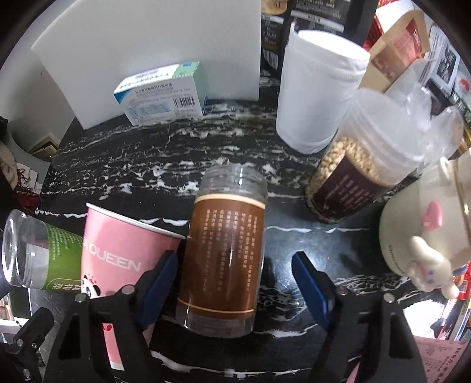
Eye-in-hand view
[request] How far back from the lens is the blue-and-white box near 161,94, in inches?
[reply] 7.4 in
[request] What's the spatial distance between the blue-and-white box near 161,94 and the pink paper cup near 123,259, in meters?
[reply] 0.199 m
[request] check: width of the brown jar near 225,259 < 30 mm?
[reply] no
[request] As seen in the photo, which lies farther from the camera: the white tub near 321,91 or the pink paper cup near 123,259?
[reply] the white tub
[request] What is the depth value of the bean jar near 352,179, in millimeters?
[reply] 98 mm
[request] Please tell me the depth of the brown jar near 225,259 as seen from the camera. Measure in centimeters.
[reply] 10.4 cm
